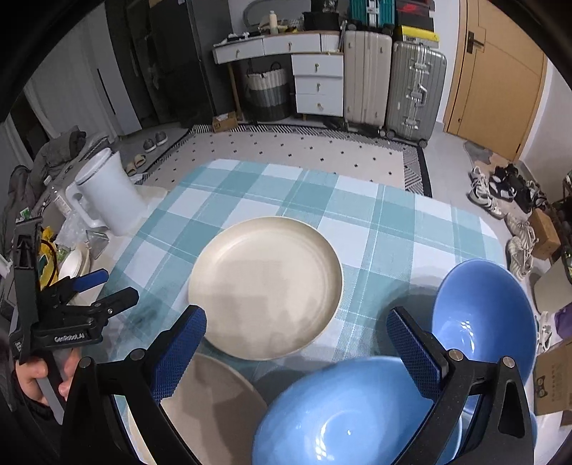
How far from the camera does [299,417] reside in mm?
167

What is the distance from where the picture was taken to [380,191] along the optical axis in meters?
0.38

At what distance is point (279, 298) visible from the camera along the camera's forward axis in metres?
0.29

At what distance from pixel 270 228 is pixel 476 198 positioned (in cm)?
136.2

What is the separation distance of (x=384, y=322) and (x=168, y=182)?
64.19 inches

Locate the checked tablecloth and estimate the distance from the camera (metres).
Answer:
(361,200), 0.374 metres

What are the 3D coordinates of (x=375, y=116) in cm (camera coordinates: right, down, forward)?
(60.1, -99.7, 139.6)

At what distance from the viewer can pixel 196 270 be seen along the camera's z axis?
30.3cm

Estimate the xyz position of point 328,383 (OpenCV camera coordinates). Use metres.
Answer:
(0.027, 0.123, 0.166)

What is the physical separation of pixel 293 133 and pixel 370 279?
1574mm

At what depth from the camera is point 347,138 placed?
4.812ft

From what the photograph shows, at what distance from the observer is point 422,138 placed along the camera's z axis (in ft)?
4.47

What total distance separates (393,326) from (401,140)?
1.78 metres

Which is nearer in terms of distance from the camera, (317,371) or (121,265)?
(317,371)

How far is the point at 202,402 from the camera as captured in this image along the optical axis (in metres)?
0.21

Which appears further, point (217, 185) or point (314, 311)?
point (217, 185)

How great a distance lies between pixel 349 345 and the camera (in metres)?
0.24

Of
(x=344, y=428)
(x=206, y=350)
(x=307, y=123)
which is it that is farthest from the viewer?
(x=307, y=123)
